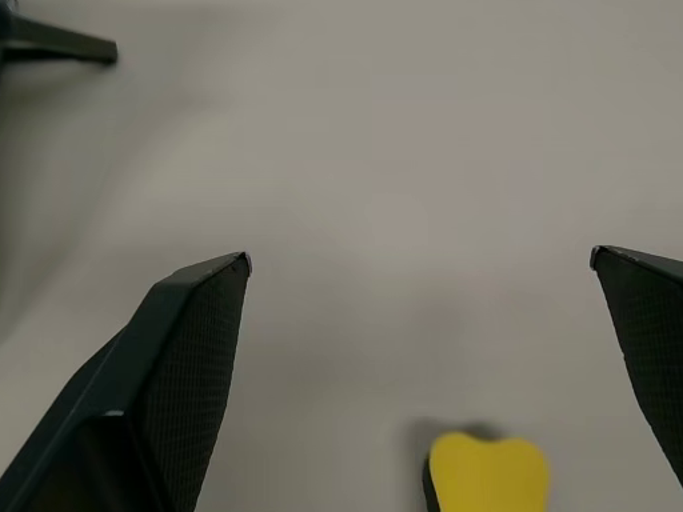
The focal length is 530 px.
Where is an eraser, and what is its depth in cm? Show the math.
Pixel: (488, 491)
Edges: (432, 488), (548, 488)
Span in pixels = 548 − 432 = 116 px
Actual span ≈ 3.5 cm
Depth = focal length × actual span ÷ span in pixels = 530 × 3.5 ÷ 116 = 16.0 cm
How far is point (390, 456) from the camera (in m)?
0.172
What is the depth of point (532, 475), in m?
0.157
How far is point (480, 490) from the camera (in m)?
0.156
